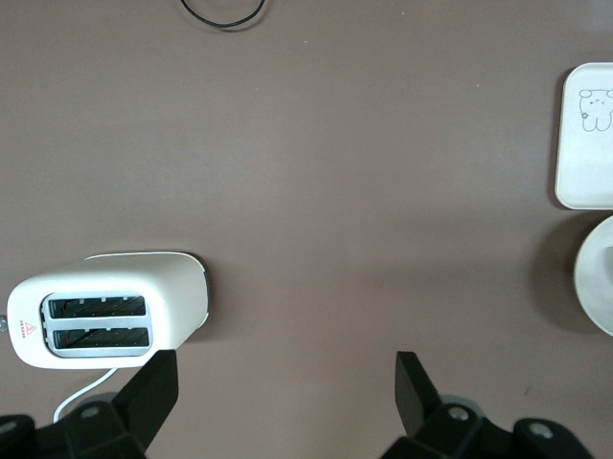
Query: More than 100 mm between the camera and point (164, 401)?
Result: yes
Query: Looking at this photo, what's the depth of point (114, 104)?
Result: 604 mm
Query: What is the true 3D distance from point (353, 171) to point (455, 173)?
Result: 164 mm
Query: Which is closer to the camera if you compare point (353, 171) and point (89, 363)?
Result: point (89, 363)
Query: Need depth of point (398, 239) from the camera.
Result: 613 mm
